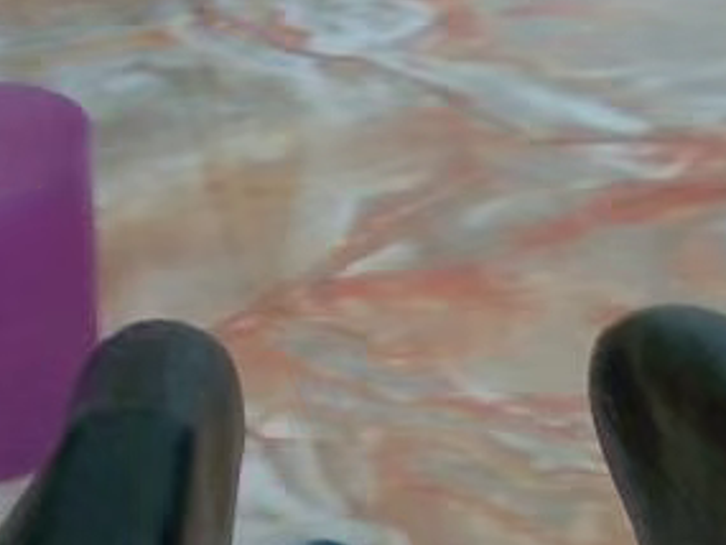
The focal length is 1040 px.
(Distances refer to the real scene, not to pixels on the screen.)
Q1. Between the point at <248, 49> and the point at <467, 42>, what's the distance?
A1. roughly 10.6 cm

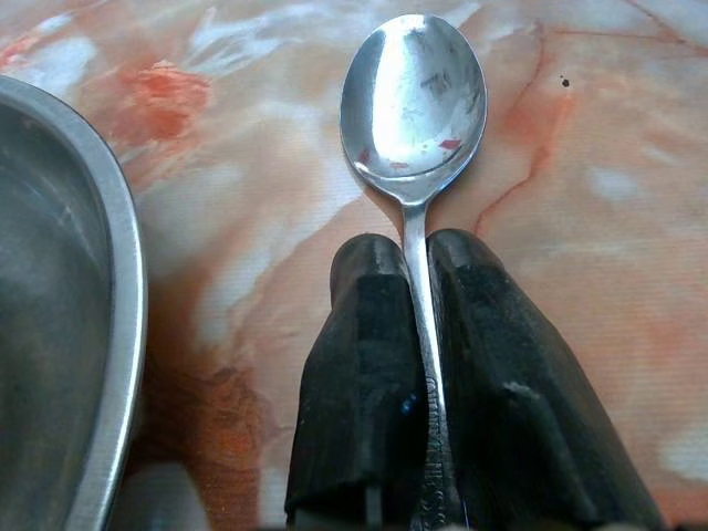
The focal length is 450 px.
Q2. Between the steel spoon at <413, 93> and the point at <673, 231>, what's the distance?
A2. roughly 8.0 cm

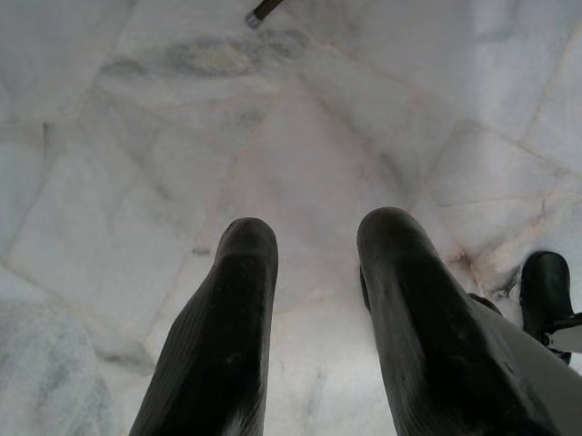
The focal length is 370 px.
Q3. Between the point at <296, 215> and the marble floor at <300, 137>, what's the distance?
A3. roughly 13.8 cm

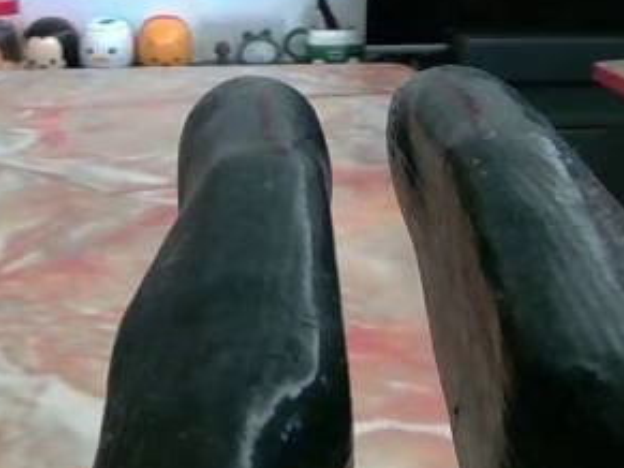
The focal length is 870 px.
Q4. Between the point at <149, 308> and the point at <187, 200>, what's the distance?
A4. roughly 1.4 cm

